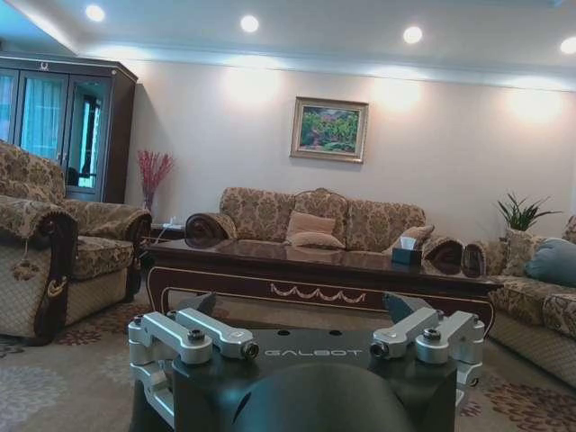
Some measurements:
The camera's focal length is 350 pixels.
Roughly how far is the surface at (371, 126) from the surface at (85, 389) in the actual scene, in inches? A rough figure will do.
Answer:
135 inches.
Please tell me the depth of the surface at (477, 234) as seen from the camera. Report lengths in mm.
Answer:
3723 millimetres.
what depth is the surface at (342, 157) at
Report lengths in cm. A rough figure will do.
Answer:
380 centimetres.
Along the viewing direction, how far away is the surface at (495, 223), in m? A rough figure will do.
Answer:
3.72 metres.
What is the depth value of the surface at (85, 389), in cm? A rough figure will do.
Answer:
132 centimetres.
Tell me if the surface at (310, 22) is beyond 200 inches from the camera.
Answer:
No.
